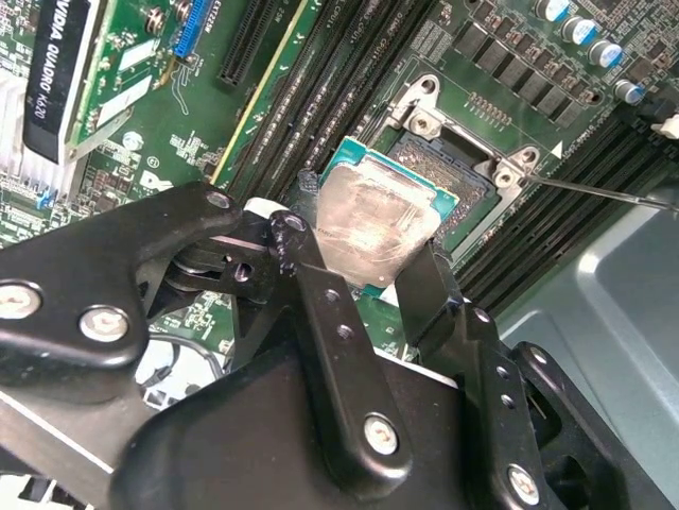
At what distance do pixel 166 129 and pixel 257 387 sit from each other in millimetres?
143

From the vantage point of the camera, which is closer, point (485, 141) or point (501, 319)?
point (485, 141)

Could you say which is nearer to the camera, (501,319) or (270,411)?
(270,411)

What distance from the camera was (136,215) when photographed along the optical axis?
84mm

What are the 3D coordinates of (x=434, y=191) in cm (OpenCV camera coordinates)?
(3.2, -2.0, 14.0)

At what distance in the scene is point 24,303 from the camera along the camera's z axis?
0.057m

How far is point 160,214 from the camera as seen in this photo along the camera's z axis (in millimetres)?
88

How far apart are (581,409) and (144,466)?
0.095m

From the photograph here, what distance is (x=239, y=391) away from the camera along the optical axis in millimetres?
65

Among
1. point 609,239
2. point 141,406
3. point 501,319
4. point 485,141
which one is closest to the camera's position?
point 141,406

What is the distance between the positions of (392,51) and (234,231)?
0.098 m

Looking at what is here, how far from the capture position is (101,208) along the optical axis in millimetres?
193

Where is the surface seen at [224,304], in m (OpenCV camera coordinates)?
(-0.062, 0.028, 0.233)

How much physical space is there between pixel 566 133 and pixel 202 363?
24.9 cm

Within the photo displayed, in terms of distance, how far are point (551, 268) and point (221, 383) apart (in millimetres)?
200

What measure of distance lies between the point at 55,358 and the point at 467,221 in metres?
0.180

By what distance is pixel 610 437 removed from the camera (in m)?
0.094

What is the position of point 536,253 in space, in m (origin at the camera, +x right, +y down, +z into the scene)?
(0.100, 0.000, 0.211)

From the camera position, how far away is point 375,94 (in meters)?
0.164

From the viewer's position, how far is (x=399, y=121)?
17.2cm

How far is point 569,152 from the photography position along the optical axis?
183 mm

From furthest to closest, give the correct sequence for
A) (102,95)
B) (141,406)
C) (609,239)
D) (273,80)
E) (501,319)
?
1. (501,319)
2. (609,239)
3. (273,80)
4. (102,95)
5. (141,406)

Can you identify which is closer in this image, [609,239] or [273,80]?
[273,80]
